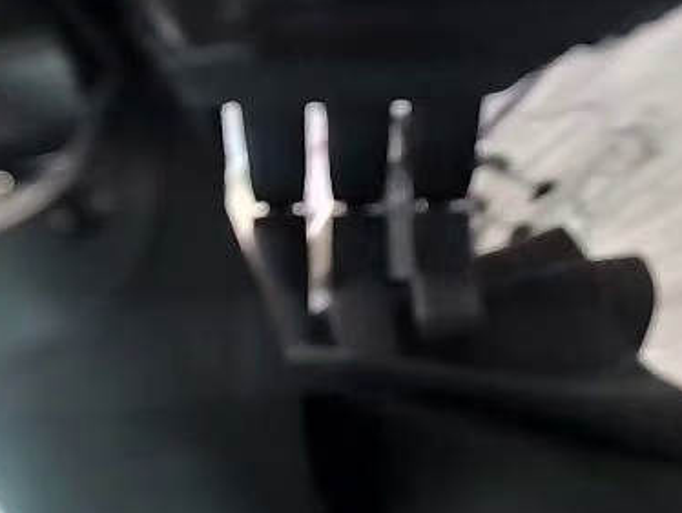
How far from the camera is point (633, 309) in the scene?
112 millimetres

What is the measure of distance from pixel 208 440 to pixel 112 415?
0.040 ft

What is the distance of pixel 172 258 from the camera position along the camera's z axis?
0.206 ft

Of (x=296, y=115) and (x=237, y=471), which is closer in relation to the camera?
(x=237, y=471)

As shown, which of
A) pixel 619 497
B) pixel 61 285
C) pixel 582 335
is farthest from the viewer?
pixel 582 335

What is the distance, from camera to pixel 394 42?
6.0 centimetres

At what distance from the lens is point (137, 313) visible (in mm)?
62

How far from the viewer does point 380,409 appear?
0.299 ft

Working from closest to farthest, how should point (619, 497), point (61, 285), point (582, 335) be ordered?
point (61, 285)
point (619, 497)
point (582, 335)

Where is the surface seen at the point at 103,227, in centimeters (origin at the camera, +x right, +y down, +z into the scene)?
(-2.5, -0.3, 5.7)

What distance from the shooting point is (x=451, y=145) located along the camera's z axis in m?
0.100

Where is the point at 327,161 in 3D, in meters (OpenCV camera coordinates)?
(-0.003, -0.019, 0.108)

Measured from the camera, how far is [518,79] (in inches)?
2.72

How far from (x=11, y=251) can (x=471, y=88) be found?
56 mm

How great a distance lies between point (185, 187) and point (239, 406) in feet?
0.095

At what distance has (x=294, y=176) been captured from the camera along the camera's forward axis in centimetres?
10.9

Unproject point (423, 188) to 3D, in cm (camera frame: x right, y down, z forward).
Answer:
(1.7, -1.4, 10.9)

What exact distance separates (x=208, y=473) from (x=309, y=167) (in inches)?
2.39

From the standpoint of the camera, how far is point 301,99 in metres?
0.073

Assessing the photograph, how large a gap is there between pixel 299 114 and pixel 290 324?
0.134 ft

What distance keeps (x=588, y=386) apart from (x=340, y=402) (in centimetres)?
4.0

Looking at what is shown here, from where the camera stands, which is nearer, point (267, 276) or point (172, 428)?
point (172, 428)
